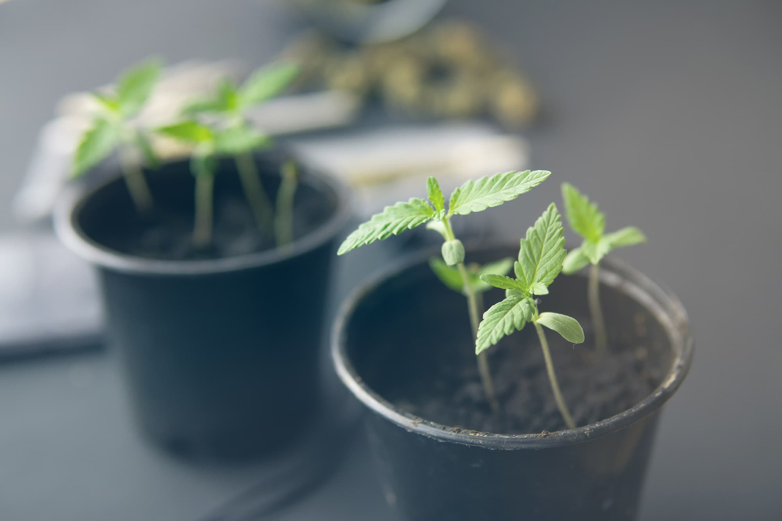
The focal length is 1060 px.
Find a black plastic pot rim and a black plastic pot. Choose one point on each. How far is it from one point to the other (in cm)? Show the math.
Black plastic pot rim: pixel (538, 439), depth ≈ 26.8 cm
Black plastic pot: pixel (215, 317), depth ≈ 34.4 cm
Offset in the image plane ≈ 9.8 cm
Depth offset = 34.4 - 26.8 = 7.6 cm
Distance = √(offset in the image plane² + depth offset²) = √(9.8² + 7.6²) = 12.4 cm
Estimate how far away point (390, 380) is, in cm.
32.5
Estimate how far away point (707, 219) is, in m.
0.48
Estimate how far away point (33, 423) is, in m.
0.40
